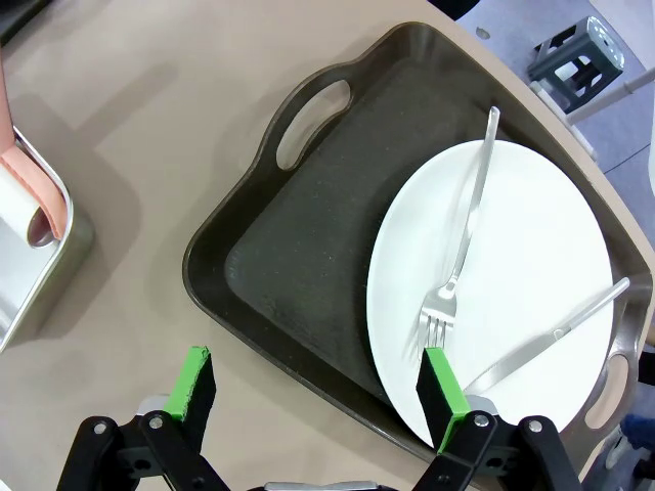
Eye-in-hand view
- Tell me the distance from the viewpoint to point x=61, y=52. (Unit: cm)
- 22.3 cm.
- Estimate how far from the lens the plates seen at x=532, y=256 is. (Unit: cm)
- 27.6 cm.
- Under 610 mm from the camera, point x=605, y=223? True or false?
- True.
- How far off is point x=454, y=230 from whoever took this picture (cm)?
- 26.0 cm.
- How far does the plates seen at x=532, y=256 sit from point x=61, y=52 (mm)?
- 434 mm.
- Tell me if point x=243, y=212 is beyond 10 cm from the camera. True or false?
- True.
